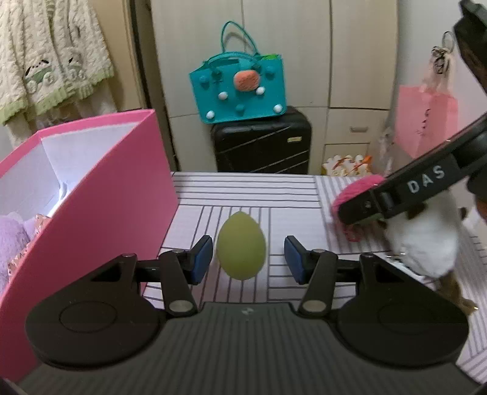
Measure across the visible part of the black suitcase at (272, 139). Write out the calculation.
Actual size ≈ 33.4 cm
Opposite edges: (212, 138), (310, 140)
Size in pixels = √((310 − 212)² + (140 − 138)²) = 98 px
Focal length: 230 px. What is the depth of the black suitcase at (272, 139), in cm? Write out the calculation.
Depth = focal length × actual size ÷ size in pixels = 230 × 33.4 ÷ 98 = 78.4 cm
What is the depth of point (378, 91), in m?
0.838
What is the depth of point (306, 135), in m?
0.739
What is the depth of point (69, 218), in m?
0.087
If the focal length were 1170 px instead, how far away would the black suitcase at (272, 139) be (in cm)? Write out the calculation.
Depth = focal length × actual size ÷ size in pixels = 1170 × 33.4 ÷ 98 = 398.8 cm
